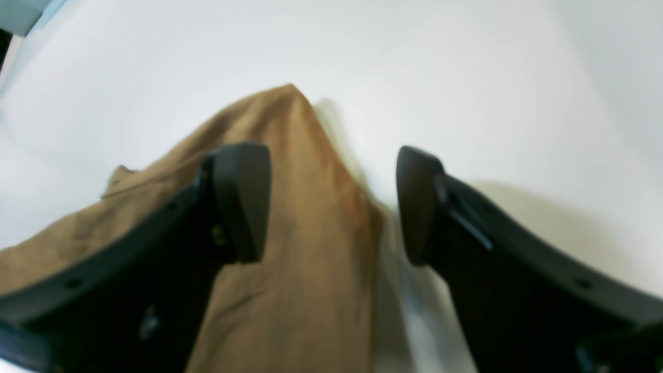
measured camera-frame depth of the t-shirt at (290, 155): 17 cm.
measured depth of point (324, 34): 19 cm.
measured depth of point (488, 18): 15 cm.
